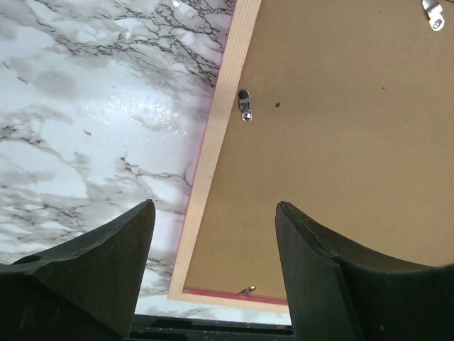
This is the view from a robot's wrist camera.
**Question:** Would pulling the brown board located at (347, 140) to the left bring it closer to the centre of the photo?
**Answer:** yes

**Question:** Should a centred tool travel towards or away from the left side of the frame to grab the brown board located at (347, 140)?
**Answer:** away from

